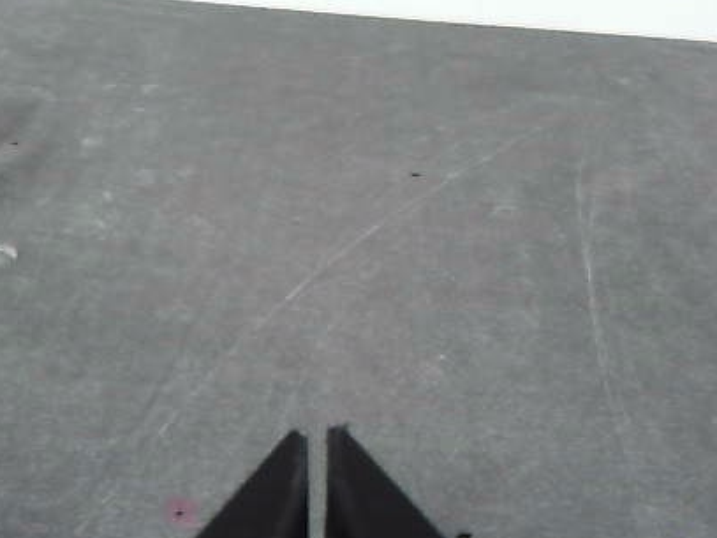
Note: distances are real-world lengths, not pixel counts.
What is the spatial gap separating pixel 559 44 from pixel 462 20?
8.4 centimetres

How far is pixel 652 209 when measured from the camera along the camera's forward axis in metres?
0.444

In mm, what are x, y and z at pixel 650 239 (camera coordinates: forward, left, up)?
(416, -149, 15)

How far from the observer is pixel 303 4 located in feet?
2.214

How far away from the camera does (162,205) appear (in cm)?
39.4

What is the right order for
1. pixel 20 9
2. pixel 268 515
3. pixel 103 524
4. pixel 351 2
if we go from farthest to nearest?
pixel 351 2 > pixel 20 9 > pixel 103 524 > pixel 268 515

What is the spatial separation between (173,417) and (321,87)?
1.042 ft

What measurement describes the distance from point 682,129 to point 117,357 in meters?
0.407

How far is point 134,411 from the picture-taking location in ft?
0.912

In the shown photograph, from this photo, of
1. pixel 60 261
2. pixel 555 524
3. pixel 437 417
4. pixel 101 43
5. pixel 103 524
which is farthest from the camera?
pixel 101 43

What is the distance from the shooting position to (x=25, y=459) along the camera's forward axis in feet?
0.840

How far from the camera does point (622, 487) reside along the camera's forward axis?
27.6cm

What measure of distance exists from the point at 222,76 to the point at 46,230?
0.215 meters

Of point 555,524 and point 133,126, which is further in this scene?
point 133,126

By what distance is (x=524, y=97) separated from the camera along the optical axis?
56.0 centimetres

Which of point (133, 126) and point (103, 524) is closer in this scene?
point (103, 524)

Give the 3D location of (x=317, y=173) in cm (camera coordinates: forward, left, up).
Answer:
(43.8, 2.2, 5.3)

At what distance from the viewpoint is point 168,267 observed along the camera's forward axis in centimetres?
35.2

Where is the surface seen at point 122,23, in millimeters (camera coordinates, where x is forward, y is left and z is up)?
(605, 182, 189)

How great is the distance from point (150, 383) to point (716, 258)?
28.4 cm

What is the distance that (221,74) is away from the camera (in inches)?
21.26

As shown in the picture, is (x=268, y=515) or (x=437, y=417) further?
(x=437, y=417)

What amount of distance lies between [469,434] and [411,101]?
0.303 metres
